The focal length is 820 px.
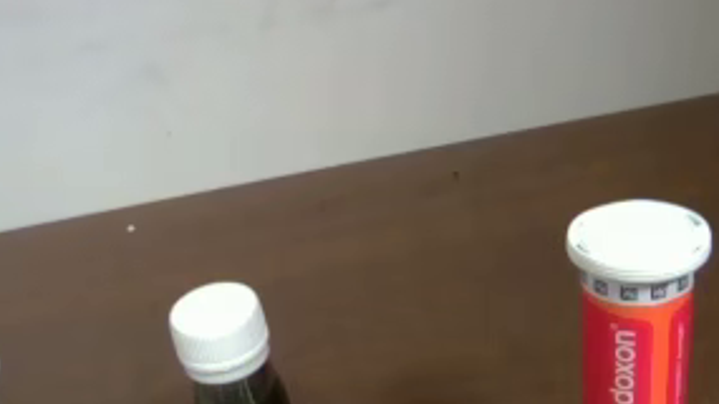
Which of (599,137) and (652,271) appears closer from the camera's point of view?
(652,271)

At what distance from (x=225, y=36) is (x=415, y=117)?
0.162 metres

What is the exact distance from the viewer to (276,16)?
623 mm

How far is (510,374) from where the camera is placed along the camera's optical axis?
37.6 cm

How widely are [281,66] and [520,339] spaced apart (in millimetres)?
326

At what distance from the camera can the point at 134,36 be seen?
615 mm

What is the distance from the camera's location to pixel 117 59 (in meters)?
0.619

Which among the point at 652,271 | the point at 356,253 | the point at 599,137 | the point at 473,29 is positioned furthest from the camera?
the point at 473,29

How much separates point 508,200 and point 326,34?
0.654 ft

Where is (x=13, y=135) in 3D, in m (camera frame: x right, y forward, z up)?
(-0.272, 0.630, 0.053)

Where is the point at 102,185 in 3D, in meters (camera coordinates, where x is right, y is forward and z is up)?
(-0.211, 0.658, 0.013)

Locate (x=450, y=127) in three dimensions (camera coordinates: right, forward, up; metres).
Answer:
(0.072, 0.672, 0.059)

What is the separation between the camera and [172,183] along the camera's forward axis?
66.6 centimetres

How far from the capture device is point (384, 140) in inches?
26.47

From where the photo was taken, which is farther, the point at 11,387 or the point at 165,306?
the point at 165,306

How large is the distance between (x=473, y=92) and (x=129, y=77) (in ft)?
0.879

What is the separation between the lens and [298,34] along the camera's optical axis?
630 mm

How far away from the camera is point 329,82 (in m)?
0.648

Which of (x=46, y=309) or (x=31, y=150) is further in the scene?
(x=31, y=150)

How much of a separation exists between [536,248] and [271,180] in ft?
0.780

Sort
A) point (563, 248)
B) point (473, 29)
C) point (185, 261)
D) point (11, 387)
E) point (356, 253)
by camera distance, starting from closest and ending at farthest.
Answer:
point (11, 387), point (563, 248), point (356, 253), point (185, 261), point (473, 29)

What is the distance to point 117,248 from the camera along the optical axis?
0.570 m

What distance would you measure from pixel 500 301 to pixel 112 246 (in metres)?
0.291
